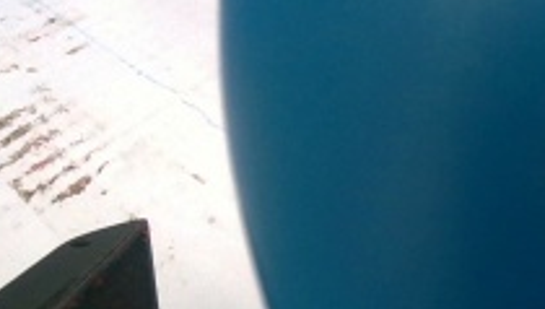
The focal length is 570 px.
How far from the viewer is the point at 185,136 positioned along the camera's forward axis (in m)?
0.255

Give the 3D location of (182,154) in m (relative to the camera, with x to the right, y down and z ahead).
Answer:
(-0.036, 0.001, 0.247)

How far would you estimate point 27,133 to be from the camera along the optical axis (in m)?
0.263

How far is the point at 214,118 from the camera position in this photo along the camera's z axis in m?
0.261

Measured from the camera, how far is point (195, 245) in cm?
21.3

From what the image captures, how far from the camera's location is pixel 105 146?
25.4 cm

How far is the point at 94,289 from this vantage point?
0.082m

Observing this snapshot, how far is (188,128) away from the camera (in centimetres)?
25.8

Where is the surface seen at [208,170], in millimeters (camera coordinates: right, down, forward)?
(-25, 7, 239)

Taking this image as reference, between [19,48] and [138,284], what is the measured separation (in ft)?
0.816

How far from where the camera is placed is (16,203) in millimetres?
235

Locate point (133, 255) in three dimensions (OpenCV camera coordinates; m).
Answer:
(-0.021, 0.016, 0.093)

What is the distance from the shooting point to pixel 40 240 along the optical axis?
22.1 cm
